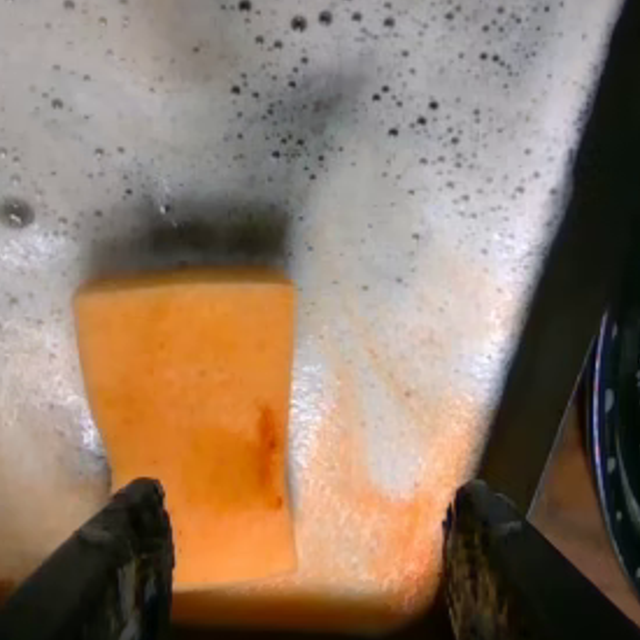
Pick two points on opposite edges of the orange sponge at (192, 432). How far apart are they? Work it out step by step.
Actual span: about 4.9 cm
Edge pixels: (102, 433), (288, 431)
Span in the image = sqrt((288 - 102)^2 + (433 - 431)^2) = 186 px
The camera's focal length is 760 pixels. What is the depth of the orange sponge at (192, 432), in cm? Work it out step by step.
Depth = focal length * actual span / span in the image = 760 * 4.9 / 186 = 20.0 cm
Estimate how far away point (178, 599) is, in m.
0.240
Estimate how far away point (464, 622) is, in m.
0.087
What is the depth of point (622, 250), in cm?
22.6
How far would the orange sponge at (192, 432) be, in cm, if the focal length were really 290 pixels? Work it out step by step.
Depth = focal length * actual span / span in the image = 290 * 4.9 / 186 = 7.6 cm
